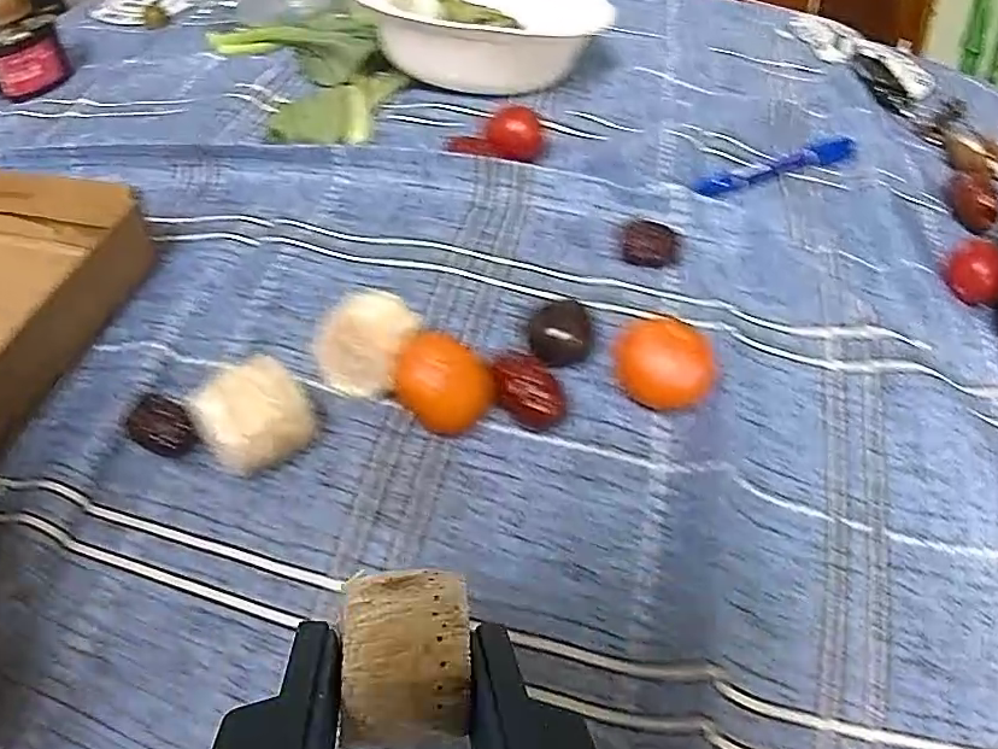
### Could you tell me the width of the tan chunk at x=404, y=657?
About 2 centimeters.

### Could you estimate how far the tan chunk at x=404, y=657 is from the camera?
10 centimeters.

